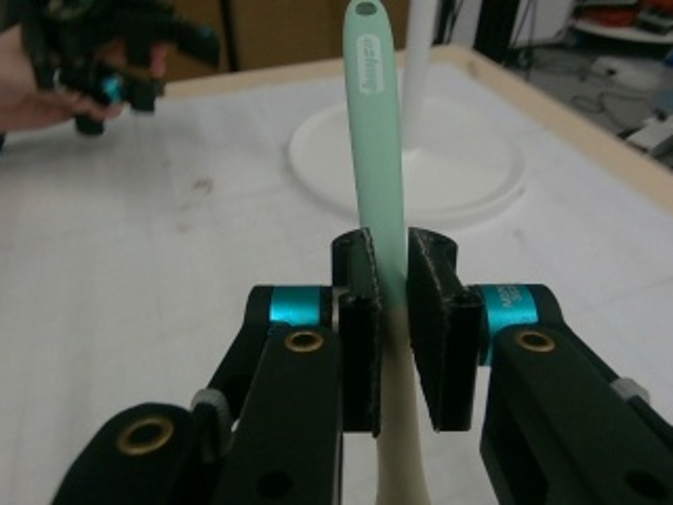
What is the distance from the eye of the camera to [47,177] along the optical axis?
15.37 inches

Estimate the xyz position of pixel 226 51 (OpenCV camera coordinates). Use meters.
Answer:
(-0.442, -0.806, 1.833)

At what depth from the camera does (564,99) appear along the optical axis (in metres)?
2.020

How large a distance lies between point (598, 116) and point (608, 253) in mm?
1909

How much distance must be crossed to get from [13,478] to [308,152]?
29.5 centimetres

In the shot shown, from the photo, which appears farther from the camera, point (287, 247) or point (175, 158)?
point (175, 158)

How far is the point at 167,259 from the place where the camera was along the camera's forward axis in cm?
31.5

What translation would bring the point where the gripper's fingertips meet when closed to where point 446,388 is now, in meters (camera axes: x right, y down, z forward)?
(0.008, 0.016, -0.038)

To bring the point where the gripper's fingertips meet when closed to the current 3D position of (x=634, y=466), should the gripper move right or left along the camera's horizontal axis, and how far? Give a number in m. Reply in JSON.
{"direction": "right", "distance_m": 0.019}

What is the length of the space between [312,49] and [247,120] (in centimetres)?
151.8

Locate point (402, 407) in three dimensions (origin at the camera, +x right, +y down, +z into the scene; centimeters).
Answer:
(1.3, 2.9, 8.7)

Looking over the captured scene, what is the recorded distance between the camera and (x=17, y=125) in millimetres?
378

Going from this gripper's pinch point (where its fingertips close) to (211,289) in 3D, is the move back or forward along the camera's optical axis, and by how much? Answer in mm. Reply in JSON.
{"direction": "forward", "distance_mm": 183}

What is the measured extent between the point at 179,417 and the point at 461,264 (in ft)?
0.915

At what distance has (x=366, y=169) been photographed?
0.106 m

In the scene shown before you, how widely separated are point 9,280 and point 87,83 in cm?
14.2

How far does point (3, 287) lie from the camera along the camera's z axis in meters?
0.298

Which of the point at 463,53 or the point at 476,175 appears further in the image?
the point at 463,53

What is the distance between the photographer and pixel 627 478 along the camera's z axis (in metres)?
0.044

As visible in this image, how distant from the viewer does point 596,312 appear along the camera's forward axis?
280mm

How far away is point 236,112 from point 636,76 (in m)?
2.438

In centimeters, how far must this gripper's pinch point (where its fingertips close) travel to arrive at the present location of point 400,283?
1.5

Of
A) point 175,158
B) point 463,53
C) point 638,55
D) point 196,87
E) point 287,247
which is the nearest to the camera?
point 287,247

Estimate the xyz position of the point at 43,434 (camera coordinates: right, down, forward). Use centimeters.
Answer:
(-14.4, 9.0, 22.5)

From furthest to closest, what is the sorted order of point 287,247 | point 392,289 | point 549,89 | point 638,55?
1. point 638,55
2. point 549,89
3. point 287,247
4. point 392,289

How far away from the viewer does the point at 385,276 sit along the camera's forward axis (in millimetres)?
98

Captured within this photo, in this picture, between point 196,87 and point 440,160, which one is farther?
point 196,87
